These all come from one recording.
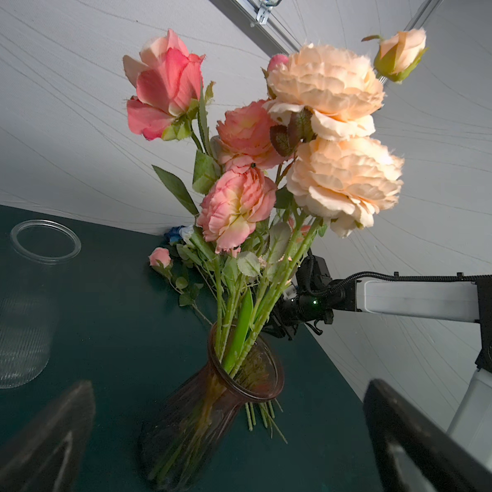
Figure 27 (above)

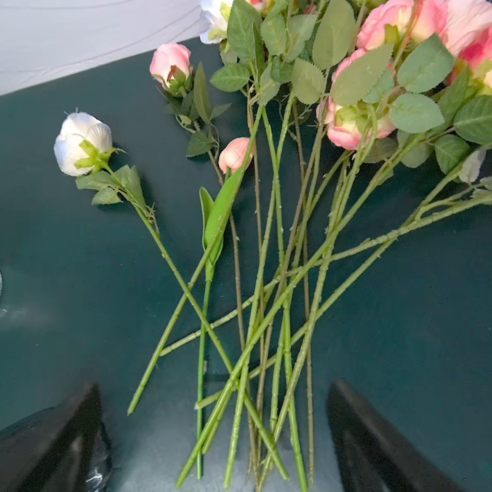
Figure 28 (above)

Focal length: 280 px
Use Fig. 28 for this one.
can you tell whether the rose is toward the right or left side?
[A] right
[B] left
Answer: B
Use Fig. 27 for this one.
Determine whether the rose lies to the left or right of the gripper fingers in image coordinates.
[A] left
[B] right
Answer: B
